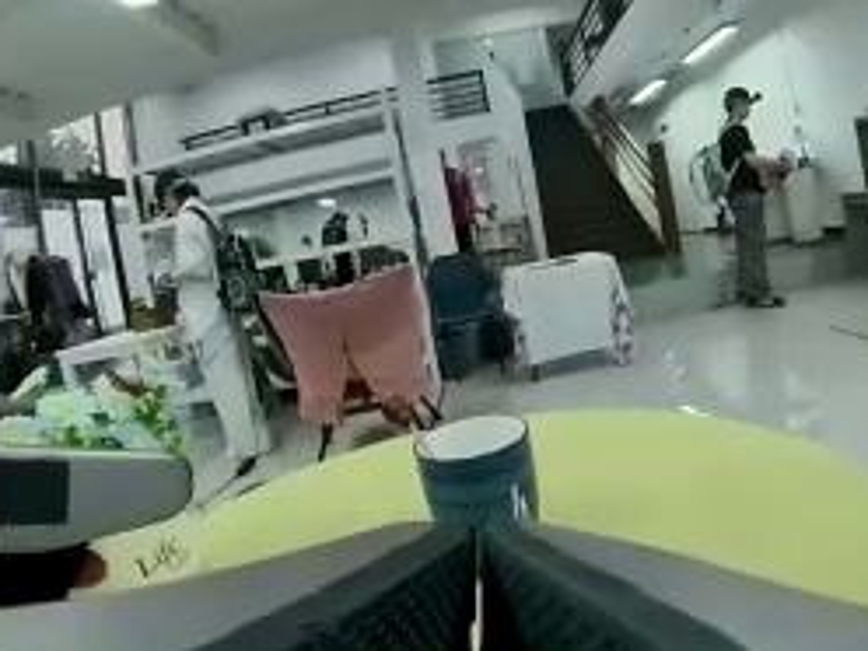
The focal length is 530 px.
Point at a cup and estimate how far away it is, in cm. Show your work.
Position in the image: (477, 470)
Edges: (420, 475), (531, 466)
Apparent span = √((531 - 420)² + (475 - 466)²) = 111 px
Physical span ≈ 7.4 cm
Depth = focal length × physical span / apparent span = 530 × 7.4 / 111 = 35.3 cm
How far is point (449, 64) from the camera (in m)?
5.66
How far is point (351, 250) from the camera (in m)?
3.69
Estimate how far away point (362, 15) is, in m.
4.07
